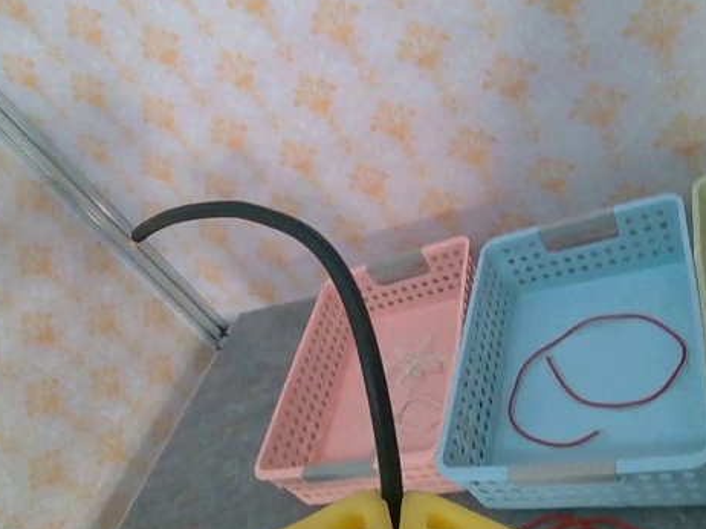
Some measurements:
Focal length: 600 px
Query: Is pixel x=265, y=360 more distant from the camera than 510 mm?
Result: yes
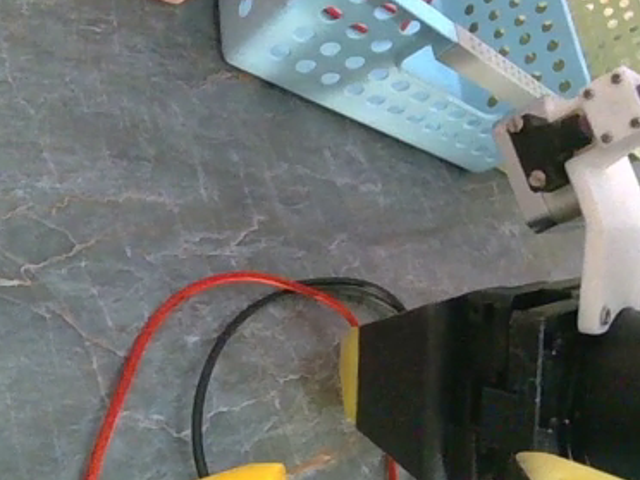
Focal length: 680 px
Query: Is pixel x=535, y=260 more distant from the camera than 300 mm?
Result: yes
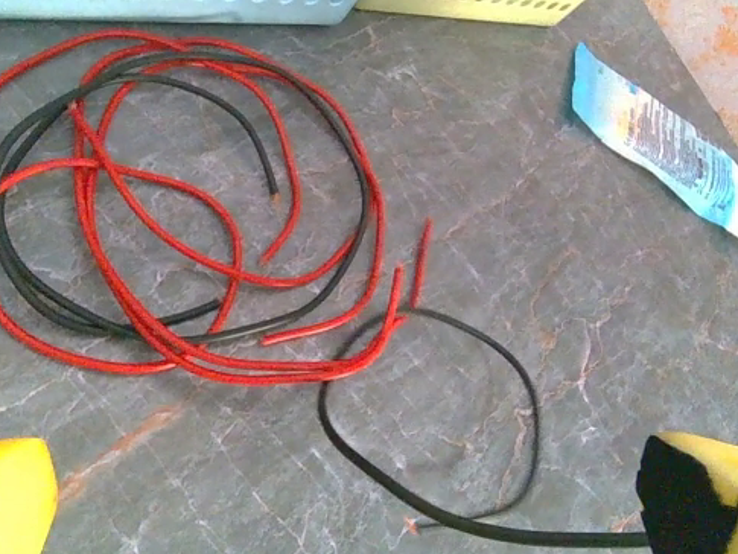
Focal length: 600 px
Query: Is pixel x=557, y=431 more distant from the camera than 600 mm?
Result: no
